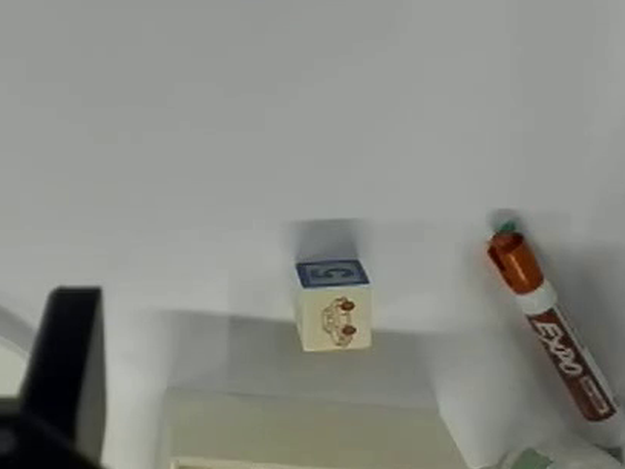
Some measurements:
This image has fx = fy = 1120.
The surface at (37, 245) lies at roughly 49.5 cm from the camera.
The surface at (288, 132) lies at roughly 49.4 cm from the camera.
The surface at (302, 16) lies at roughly 47.8 cm from the camera.
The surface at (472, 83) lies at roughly 49.8 cm from the camera.
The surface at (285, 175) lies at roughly 50.0 cm from the camera.
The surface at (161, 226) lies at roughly 50.1 cm from the camera.
